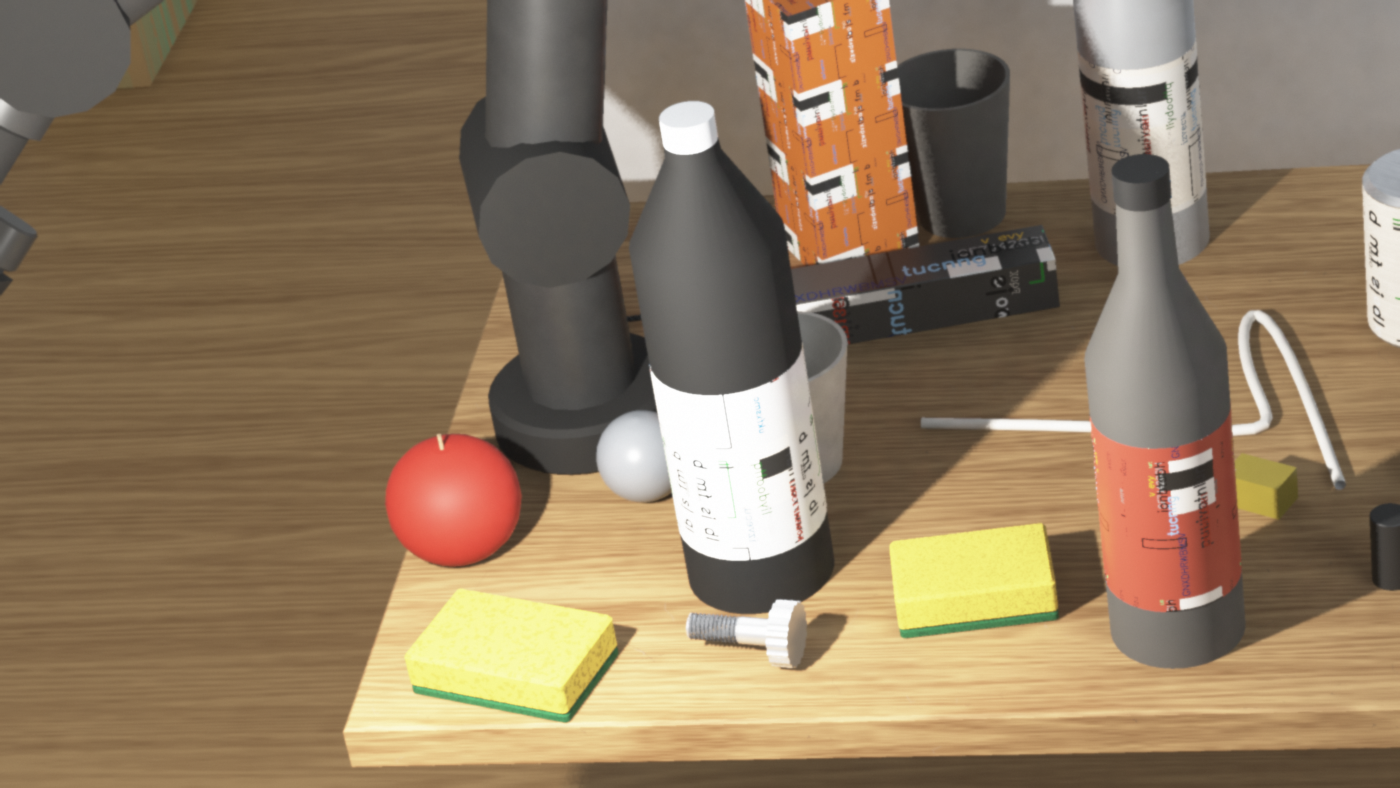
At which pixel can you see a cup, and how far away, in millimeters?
(957,139), 2261 millimeters

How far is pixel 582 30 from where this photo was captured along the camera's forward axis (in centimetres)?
200.6

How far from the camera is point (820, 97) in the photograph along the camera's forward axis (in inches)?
87.13

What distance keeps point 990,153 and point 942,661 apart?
46.8cm

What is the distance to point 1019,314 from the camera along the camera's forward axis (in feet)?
7.297

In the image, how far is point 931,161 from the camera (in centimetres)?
227.7

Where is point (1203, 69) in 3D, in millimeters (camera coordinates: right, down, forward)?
(365, -236, 2474)

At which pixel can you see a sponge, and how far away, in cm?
[973,581], 194.5 cm

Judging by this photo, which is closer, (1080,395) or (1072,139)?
(1080,395)

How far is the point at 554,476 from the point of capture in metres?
2.145

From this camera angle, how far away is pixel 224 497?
3271 millimetres

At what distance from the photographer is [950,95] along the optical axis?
2.327 m

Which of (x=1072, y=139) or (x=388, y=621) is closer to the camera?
(x=388, y=621)

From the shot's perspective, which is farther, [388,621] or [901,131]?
[901,131]

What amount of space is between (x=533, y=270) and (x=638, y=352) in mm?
145

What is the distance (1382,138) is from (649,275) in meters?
0.808

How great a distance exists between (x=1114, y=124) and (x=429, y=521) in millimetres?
520

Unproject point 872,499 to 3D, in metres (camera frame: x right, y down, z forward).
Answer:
(0.105, 0.064, 2.075)

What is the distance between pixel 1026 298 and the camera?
221.7cm
